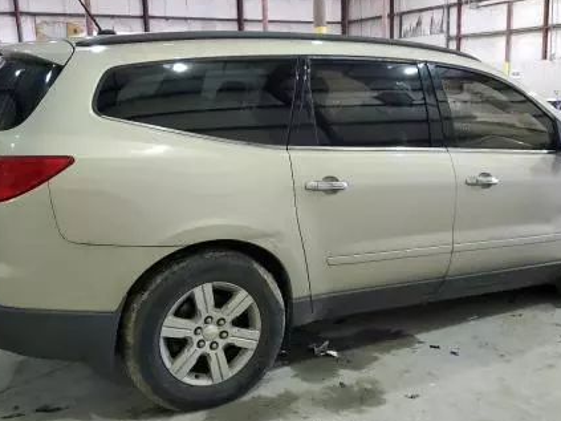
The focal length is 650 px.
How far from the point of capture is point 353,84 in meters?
3.05

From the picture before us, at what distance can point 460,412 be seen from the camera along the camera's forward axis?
2706 mm

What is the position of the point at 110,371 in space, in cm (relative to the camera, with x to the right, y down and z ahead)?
(-71, 67, 273)

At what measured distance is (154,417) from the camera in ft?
8.98

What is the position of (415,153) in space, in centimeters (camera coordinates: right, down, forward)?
(65, -27, 311)

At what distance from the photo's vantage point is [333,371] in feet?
10.3

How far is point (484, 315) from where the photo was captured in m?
3.83

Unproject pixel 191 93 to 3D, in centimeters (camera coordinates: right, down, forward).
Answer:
(-37, -48, 270)

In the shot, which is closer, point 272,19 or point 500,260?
point 500,260

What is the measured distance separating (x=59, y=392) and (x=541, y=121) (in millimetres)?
2862

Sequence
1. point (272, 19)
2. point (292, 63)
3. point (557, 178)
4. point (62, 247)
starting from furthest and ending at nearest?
point (272, 19) → point (557, 178) → point (292, 63) → point (62, 247)

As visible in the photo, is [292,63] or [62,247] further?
[292,63]

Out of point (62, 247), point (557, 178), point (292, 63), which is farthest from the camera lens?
point (557, 178)

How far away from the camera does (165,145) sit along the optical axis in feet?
8.40

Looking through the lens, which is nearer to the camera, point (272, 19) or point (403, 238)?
point (403, 238)

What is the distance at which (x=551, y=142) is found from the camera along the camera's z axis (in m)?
3.55

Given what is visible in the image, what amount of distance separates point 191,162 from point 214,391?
0.99 metres

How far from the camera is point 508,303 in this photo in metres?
4.02

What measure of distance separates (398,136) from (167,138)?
1143 mm

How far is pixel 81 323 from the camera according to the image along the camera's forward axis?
2.54m

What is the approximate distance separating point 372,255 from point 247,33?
1.17m

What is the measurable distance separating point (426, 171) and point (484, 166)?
1.26 ft

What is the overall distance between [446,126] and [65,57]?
1817 mm
